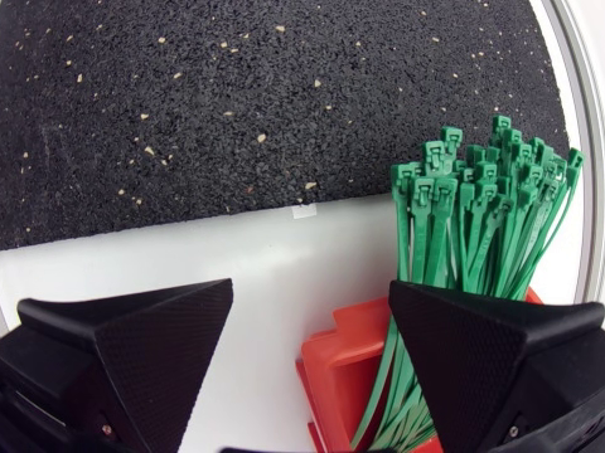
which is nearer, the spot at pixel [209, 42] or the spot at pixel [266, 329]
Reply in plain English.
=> The spot at pixel [209, 42], by the look of it.
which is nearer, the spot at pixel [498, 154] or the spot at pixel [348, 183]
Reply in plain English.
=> The spot at pixel [498, 154], by the look of it.
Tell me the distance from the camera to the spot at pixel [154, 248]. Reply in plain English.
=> 15.6 cm.
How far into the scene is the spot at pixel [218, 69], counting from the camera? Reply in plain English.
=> Roughly 14.1 cm.
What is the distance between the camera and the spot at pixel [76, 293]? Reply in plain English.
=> Roughly 14.6 cm.
